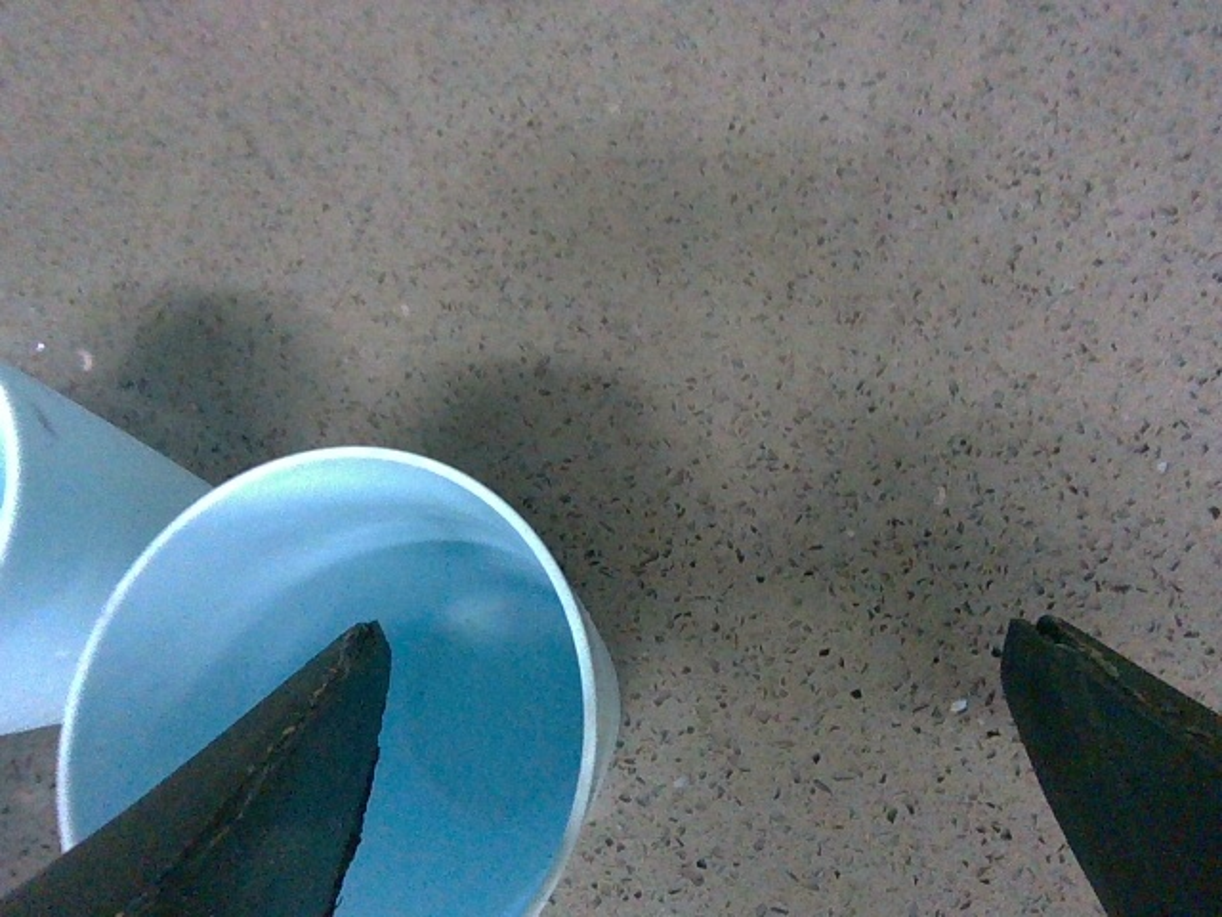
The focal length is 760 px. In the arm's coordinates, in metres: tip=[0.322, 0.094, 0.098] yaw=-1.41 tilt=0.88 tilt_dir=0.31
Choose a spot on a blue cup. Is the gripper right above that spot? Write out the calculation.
Blue cup: pixel (319, 543)
Spot straight below the gripper: (708, 681)
Error right in the picture ≈ -0.068 m
Error up in the picture ≈ 0.021 m
Picture right, in the arm's axes = (cos(yaw), sin(yaw)) = (cos(-1.41), sin(-1.41)) = (0.160, -0.987)
Picture up, in the arm's axes = (-sin(yaw), cos(yaw)) = (0.987, 0.160)
Move = error right × picture right + error up × picture up = -0.068 × (0.160, -0.987) + 0.021 × (0.987, 0.160) = (0.010, 0.070) m
Target = tip + move = (0.322, 0.094) + (0.010, 0.070) = (0.332, 0.164) m
Distance to move = √(0.010² + 0.070²) = 0.071 m
Lined up (within 0.02 m)? 0.071 ≥ 0.02, so no
